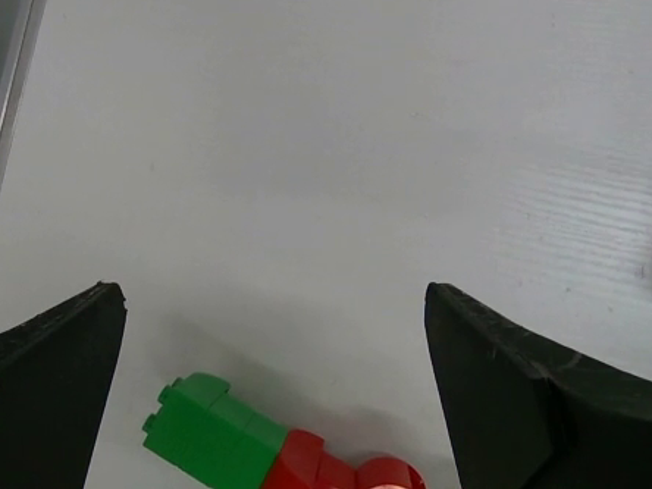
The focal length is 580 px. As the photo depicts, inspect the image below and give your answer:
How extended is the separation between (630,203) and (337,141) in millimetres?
149

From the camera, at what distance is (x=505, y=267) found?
294 millimetres

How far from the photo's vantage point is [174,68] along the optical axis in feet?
1.100

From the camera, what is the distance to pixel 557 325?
0.945ft

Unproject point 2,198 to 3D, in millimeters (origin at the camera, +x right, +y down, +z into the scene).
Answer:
(-206, -29, 351)

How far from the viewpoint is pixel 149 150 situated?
13.18 inches

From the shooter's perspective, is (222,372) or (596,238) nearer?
(596,238)

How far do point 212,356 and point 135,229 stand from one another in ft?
0.286

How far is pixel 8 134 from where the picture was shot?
36.7cm

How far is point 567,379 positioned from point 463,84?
24.5 centimetres

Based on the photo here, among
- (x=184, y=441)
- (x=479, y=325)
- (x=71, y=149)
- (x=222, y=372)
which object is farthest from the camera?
(x=71, y=149)

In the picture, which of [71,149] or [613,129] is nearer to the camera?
[613,129]

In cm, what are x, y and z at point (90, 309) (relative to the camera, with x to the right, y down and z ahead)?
(-5.3, 1.4, 12.5)

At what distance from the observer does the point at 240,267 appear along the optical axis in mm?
320

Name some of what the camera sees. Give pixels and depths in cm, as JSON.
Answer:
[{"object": "green block", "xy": [207, 430], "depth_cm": 26.6}]

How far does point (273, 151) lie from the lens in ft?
1.051

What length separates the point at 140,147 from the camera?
336mm

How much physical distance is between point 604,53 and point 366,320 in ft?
0.590
